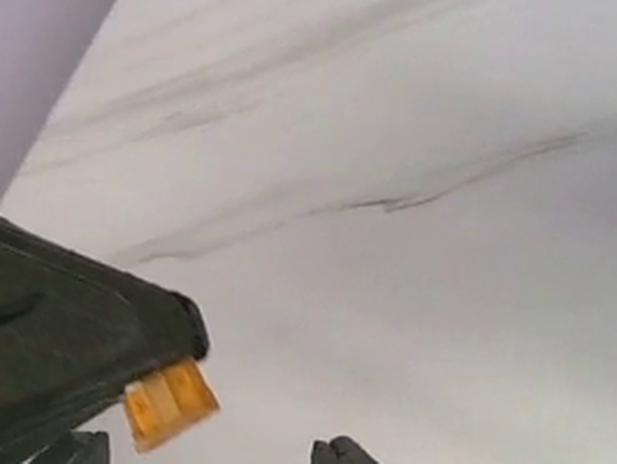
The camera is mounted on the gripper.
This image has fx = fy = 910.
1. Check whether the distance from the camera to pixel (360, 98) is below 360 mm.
No
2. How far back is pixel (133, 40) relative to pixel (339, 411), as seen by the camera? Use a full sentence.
The distance from the camera to pixel (133, 40) exceeds that to pixel (339, 411) by 289 mm.
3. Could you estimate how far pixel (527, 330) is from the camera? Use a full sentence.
The camera is separated from pixel (527, 330) by 374 mm.
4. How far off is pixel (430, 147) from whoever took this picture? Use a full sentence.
Pixel (430, 147) lies at roughly 454 mm from the camera.
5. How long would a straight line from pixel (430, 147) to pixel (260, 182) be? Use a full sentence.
From pixel (430, 147) to pixel (260, 182) it is 112 mm.
